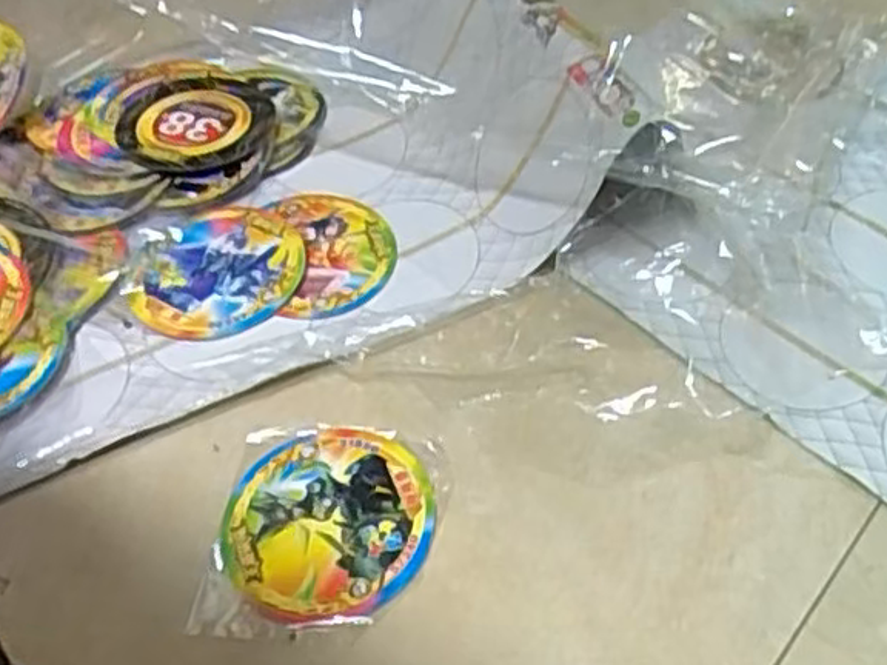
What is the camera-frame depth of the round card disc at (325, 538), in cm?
44.4
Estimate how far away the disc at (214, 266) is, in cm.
53.7
